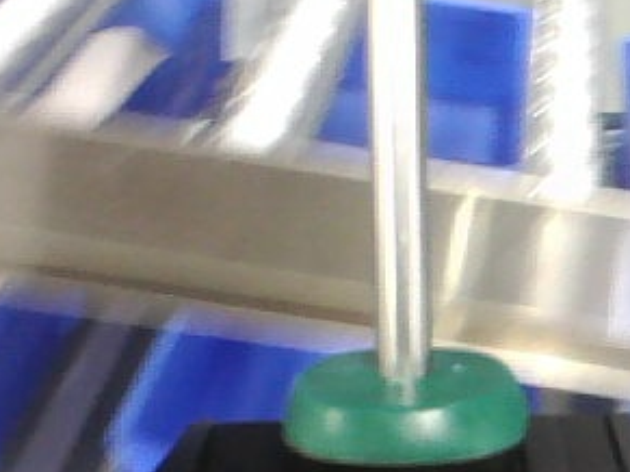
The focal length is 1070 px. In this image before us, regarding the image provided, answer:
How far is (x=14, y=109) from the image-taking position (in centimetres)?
46.1

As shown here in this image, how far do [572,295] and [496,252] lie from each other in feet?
0.12

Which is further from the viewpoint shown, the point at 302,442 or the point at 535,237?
the point at 535,237

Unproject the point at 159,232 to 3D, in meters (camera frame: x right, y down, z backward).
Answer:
(-0.066, -0.001, -0.462)

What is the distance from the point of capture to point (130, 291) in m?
0.47

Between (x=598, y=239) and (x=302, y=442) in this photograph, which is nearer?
(x=302, y=442)

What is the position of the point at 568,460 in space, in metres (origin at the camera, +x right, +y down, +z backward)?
(0.025, 0.022, -0.102)

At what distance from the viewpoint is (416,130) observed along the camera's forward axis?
0.10 metres

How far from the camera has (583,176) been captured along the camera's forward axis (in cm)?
49.6

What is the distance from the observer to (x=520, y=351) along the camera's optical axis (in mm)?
448

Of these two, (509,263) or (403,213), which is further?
(509,263)

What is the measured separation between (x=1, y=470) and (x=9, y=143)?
61.5cm

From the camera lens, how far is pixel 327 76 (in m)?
0.57

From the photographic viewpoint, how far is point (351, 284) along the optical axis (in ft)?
1.47

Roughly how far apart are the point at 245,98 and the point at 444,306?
16.0 cm

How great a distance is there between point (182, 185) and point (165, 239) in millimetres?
27

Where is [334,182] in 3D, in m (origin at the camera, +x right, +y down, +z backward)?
(0.008, -0.021, -0.432)

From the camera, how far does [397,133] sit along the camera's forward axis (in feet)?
0.32

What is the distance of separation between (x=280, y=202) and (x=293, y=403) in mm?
339

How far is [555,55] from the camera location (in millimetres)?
594

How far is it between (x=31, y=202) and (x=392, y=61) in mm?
396
